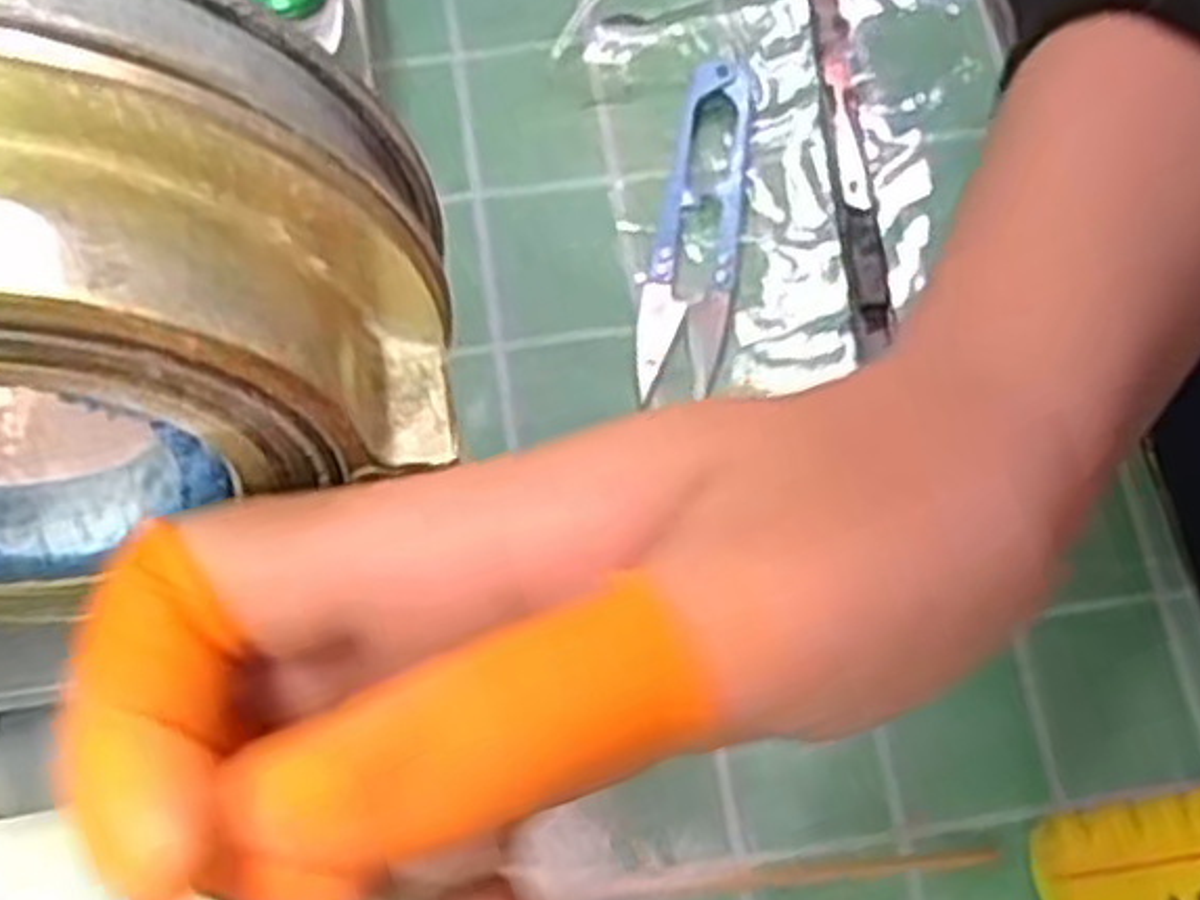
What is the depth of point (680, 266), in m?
0.36
